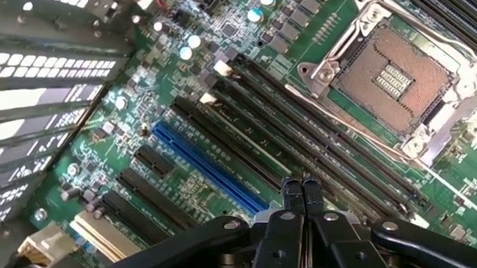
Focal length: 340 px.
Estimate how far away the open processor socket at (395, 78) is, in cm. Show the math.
Actual span: about 8.4 cm
Edges: (338, 41), (459, 120)
Apparent span = sqrt((459 - 338)^2 + (120 - 41)^2) = 145 px
Distance = focal length * actual span / apparent span = 340 * 8.4 / 145 = 19.7 cm
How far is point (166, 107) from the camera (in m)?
0.226
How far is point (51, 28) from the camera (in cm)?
16.3
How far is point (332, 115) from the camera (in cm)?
21.5
